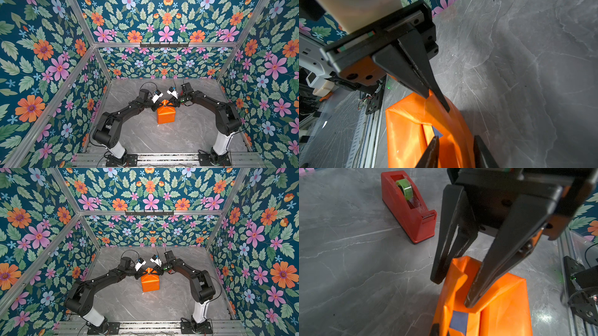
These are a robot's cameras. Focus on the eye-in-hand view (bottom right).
Question: To pick up the red dispenser @ 407,207, how wide is it across?
Answer: I'd put it at 7.7 centimeters.

Question: Could you estimate how far the box @ 459,322 is from the camera?
Answer: I'd say 10.4 centimeters.

Question: Find the distance between the green tape roll @ 405,188 and the red dispenser @ 407,207.
Answer: Looks like 3.8 centimeters.

